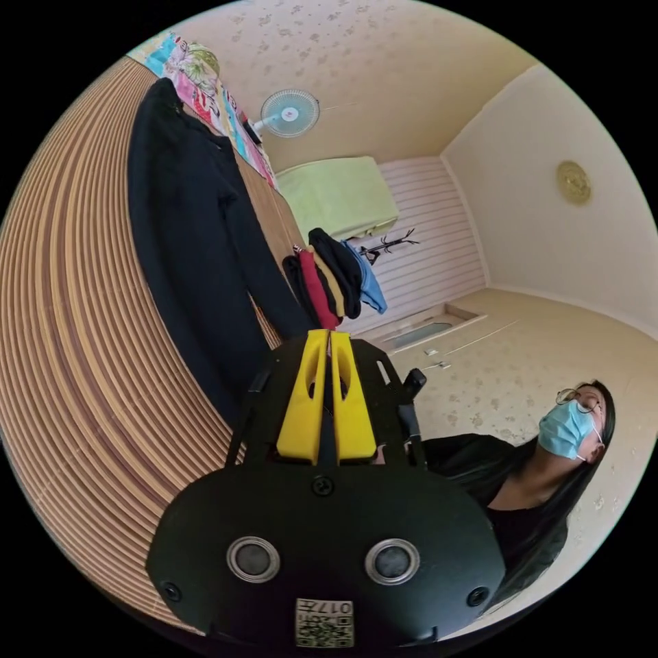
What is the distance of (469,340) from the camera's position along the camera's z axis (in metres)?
1.543

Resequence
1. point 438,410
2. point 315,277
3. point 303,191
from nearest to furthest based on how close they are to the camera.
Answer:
point 315,277, point 438,410, point 303,191

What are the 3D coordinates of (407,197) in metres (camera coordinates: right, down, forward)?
(1.017, -1.849, 2.089)

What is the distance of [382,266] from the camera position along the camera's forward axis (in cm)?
236.2

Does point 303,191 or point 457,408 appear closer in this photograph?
point 457,408

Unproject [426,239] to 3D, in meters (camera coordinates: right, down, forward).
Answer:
(1.286, -1.303, 2.248)

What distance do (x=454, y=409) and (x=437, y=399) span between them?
15.4cm

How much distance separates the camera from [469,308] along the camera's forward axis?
6.699ft

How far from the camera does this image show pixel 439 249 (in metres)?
2.288

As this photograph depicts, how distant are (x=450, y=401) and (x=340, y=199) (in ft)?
6.977

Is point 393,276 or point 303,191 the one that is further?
point 393,276

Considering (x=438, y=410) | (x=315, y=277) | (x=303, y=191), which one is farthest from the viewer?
(x=303, y=191)

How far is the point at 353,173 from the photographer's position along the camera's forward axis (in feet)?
5.591

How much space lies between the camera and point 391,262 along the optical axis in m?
2.343

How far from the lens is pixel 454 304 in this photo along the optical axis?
2340 millimetres

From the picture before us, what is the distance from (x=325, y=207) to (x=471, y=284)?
2353 mm

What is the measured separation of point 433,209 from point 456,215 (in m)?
0.381

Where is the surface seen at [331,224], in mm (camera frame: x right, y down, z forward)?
(-2, -1174, 1847)

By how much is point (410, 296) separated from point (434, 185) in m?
1.698

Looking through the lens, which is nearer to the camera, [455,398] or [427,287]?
[455,398]

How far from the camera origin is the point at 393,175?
1.998m

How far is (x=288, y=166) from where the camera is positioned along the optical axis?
5.088 ft

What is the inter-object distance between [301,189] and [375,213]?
2.754ft
